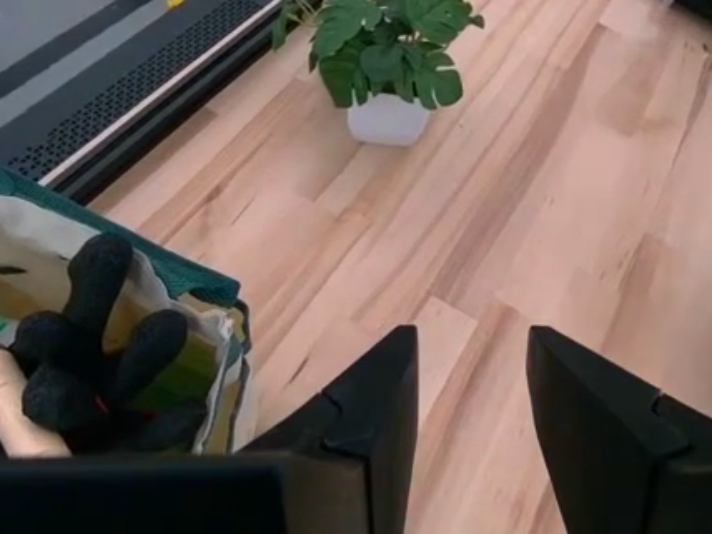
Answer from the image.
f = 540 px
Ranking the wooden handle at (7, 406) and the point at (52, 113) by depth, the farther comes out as the point at (52, 113).
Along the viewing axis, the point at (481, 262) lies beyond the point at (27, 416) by 20.5 centimeters.
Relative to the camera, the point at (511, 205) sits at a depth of 45.9 centimeters.
